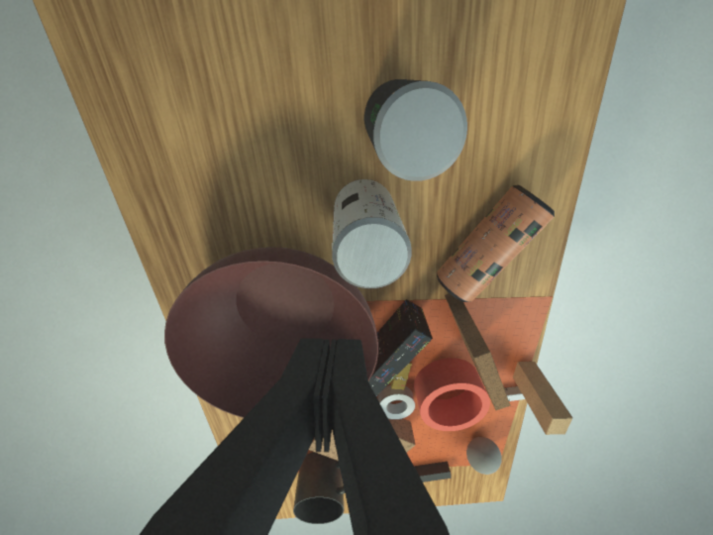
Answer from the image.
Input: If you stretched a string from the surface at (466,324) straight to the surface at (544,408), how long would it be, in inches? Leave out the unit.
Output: 6.8
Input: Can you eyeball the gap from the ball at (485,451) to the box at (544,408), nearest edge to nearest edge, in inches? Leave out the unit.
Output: 4.9
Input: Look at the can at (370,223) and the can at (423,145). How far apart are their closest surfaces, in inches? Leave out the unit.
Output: 1.3
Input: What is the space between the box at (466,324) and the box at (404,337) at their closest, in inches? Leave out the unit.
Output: 1.3
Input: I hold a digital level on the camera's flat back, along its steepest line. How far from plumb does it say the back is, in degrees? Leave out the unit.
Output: 61
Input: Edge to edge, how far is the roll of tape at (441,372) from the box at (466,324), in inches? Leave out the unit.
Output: 1.2
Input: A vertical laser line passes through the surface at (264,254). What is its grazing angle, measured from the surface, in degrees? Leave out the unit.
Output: 6
